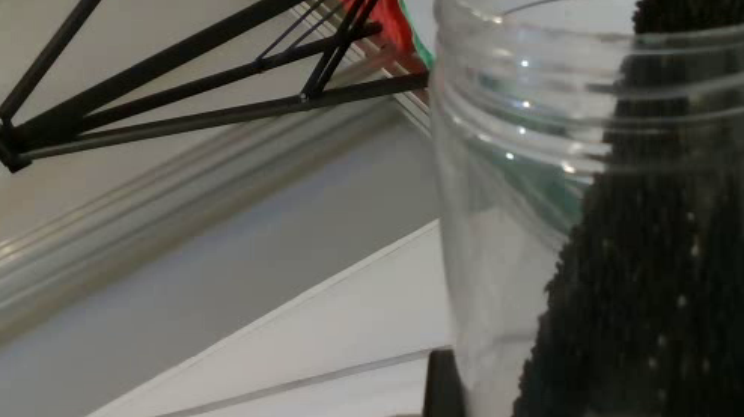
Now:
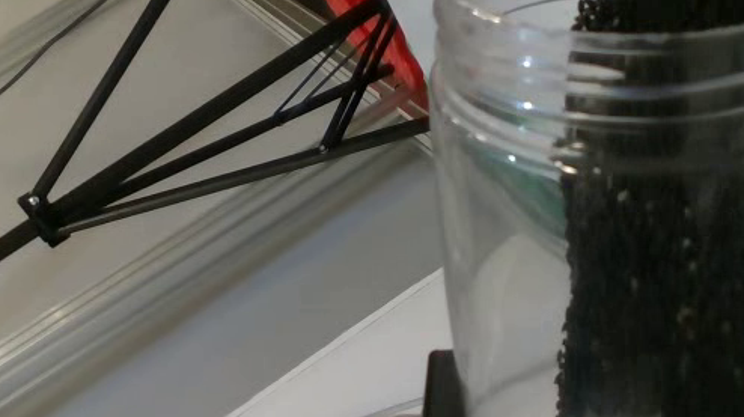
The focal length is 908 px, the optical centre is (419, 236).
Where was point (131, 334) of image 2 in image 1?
[89, 273]
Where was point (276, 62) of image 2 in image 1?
[262, 4]
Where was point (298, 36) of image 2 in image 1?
out of view
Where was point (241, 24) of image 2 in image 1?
out of view
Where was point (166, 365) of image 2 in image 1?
[122, 306]
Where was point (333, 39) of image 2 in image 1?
out of view
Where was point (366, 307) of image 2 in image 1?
[334, 265]
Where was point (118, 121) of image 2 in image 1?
[91, 58]
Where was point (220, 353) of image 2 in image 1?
[180, 298]
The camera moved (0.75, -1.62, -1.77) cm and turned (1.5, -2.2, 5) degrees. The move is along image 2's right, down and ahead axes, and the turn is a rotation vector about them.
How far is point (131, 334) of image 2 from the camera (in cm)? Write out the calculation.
Same point in image 1: (89, 273)
Lens distortion: small
With the camera's turn undone = (89, 273) rotated by (-1.5, 2.2, -5) degrees = (133, 323)
Shift in y = 323 - 334 = -11 px
Pixels from centre = 323 - 236 = 87 px
Depth = (focal length * move down - pixels from centre * move ahead) / shift = (908 * (-1.62) - 87 * (-1.77)) / (-11) = (-1470.96 - (-153.99)) / (-11) = -1316.97 / (-11) = 119.7 cm
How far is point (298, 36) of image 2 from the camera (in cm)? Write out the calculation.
Same point in image 1: out of view, so can't triangulate
Depth: about 168.7 cm
